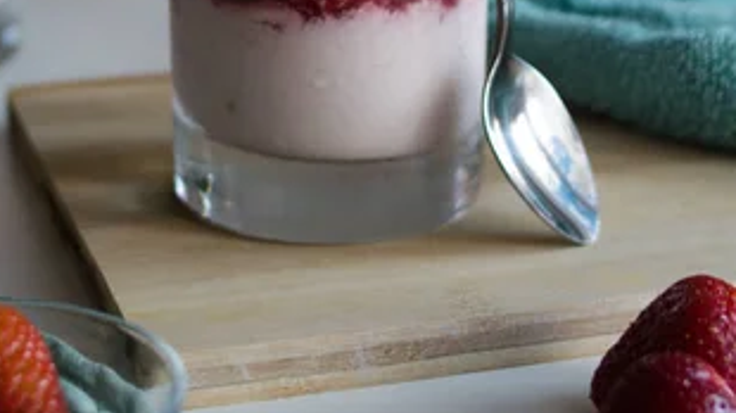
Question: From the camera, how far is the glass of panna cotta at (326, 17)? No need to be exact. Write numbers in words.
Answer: sixty-nine centimetres

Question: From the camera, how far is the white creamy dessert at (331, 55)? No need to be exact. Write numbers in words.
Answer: sixty-nine centimetres

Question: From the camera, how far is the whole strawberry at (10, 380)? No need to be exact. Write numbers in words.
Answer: fifty-seven centimetres

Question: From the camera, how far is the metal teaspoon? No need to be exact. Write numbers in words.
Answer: seventy-two centimetres

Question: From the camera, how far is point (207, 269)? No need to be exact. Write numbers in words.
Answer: sixty-seven centimetres

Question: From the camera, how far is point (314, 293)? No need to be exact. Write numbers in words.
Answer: sixty-six centimetres

